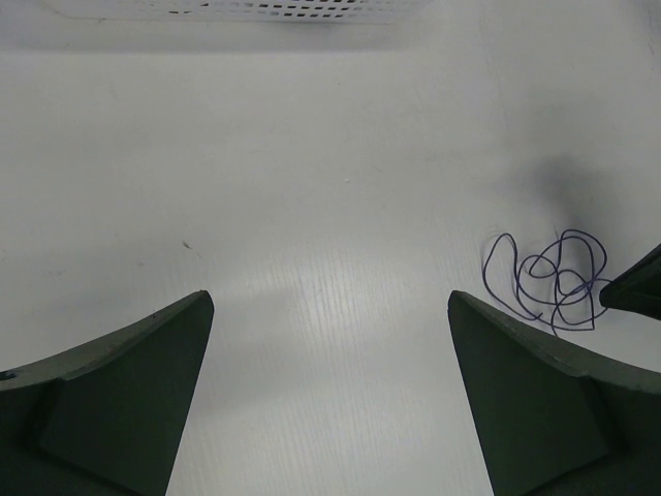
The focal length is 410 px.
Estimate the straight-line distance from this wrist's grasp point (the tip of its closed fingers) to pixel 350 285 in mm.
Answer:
177

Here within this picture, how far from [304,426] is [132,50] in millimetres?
310

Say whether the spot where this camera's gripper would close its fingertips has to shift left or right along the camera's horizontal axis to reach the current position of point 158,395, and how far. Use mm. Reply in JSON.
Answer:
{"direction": "left", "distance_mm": 44}

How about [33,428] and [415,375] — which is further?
[415,375]

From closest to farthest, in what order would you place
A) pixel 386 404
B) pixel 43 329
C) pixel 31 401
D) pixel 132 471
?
pixel 31 401 < pixel 132 471 < pixel 43 329 < pixel 386 404

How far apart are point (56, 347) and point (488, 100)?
1.337 feet

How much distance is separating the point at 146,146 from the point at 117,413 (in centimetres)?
25.6

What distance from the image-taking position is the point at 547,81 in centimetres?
40.4

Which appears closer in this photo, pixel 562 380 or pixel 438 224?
pixel 562 380

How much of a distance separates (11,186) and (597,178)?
0.505 m

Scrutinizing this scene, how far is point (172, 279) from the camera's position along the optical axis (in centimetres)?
29.1

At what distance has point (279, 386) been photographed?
30.3cm

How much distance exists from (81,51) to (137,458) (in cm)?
30.9

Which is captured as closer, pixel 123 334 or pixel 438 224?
pixel 123 334

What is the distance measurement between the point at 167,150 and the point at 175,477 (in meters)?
0.233

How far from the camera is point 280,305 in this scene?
0.310m

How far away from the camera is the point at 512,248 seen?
0.371 m

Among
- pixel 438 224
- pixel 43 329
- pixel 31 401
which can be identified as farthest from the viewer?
pixel 438 224

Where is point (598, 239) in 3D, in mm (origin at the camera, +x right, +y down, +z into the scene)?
(264, -15, 399)

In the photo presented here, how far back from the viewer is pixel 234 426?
0.292 m

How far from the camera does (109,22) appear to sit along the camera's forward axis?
0.978ft

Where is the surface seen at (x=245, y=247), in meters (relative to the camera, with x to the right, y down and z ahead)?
(-0.067, -0.005, 0.307)

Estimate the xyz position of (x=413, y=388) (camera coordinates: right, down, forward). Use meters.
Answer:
(0.066, 0.109, 0.331)

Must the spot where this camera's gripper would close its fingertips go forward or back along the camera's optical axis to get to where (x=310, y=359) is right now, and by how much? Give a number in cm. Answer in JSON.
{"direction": "forward", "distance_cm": 16.2}

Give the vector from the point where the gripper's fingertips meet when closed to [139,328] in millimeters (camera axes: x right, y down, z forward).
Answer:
(-49, 2, -44)

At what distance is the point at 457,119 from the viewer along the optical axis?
0.370m

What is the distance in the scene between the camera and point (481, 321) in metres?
0.119
